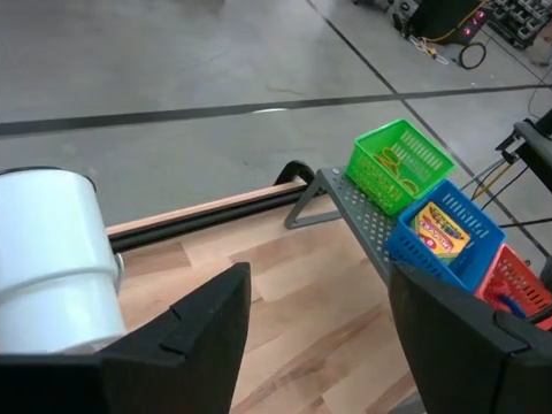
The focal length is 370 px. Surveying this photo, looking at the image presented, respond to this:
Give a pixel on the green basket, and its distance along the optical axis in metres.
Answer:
(399, 165), 0.581 metres

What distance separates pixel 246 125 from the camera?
2.150 metres

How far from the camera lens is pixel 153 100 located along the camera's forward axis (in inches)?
78.26

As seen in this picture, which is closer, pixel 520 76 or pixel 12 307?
pixel 12 307

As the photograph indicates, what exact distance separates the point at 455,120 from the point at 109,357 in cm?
380.1

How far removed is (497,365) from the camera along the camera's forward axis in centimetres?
6.0

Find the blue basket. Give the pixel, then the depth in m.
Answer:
(476, 260), 0.486 m

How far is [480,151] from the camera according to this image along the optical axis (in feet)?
10.270

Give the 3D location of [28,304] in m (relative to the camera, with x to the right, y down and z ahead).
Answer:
(-0.179, 0.070, 0.272)

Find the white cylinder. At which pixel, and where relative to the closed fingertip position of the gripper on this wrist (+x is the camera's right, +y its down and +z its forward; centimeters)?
(33,259), offset (-19.4, 1.9, 17.1)

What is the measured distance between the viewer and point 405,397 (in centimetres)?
50.3

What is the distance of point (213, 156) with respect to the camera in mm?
1896

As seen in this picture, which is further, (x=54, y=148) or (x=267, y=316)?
(x=54, y=148)

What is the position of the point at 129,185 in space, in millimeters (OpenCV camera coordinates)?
(-622, -90, 1604)

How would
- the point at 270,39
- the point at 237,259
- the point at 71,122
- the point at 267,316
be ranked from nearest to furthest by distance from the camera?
the point at 267,316, the point at 237,259, the point at 71,122, the point at 270,39

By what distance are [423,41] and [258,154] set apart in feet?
11.184

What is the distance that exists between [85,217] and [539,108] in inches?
220.21

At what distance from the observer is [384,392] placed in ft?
1.629

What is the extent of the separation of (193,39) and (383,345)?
246.7cm

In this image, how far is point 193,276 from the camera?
497 millimetres
